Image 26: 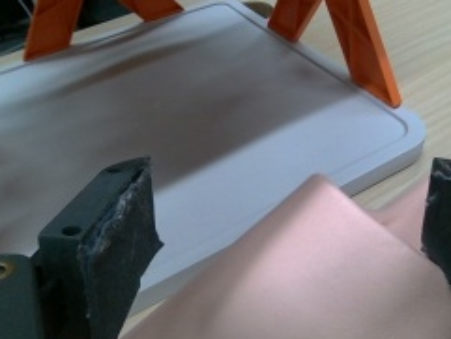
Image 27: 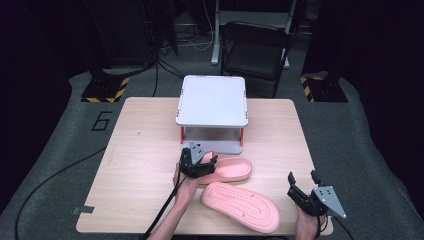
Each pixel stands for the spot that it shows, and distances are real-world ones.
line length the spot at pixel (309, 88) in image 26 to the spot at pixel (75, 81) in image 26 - 7.0in.
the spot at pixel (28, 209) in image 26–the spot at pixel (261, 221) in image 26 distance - 5.0in.
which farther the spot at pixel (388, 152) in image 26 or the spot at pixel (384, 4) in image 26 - The spot at pixel (384, 4) in image 26.
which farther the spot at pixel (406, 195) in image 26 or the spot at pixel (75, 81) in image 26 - The spot at pixel (75, 81) in image 26.
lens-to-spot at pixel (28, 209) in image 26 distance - 8.9in.
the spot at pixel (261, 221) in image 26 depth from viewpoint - 7.6in.
